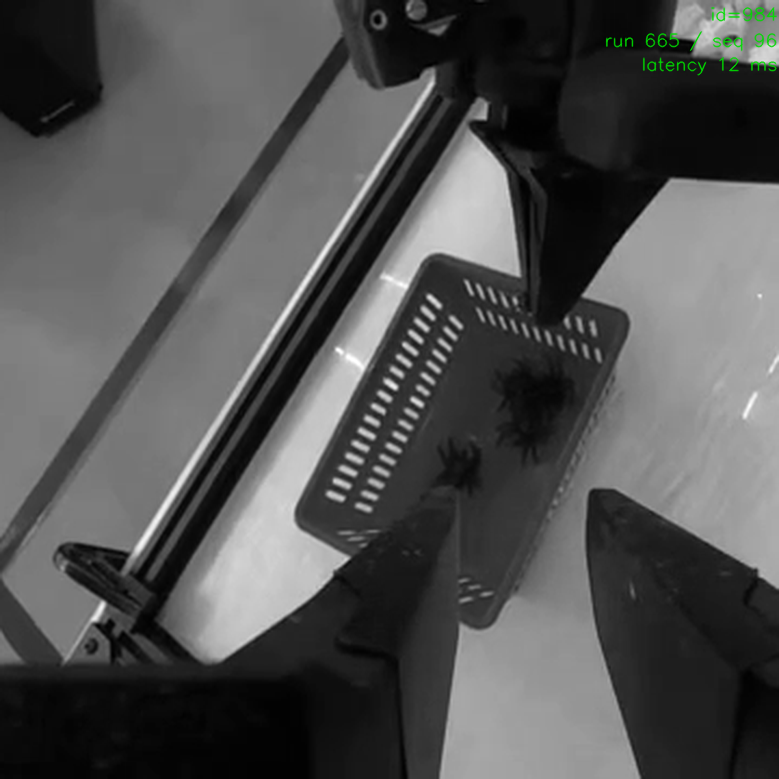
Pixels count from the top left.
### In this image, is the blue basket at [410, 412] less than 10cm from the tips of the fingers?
no

